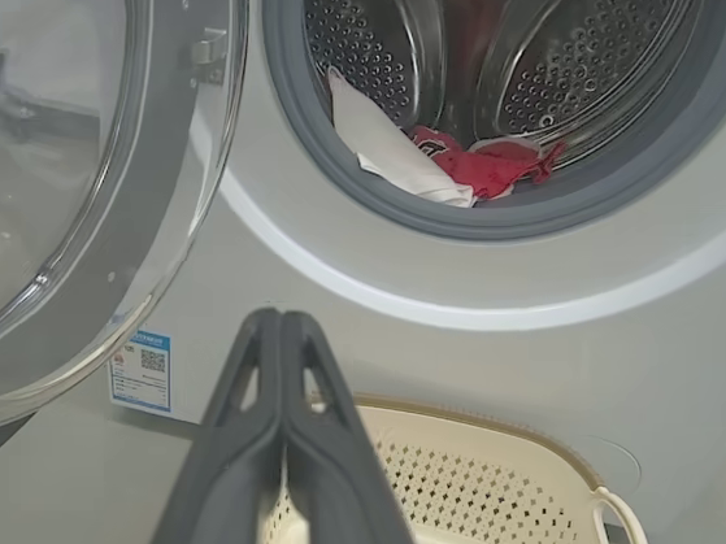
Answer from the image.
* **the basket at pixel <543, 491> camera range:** 50.2 cm
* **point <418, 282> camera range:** 44.7 cm
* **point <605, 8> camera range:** 57.7 cm
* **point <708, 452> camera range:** 50.3 cm
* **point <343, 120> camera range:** 41.9 cm
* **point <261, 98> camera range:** 37.8 cm
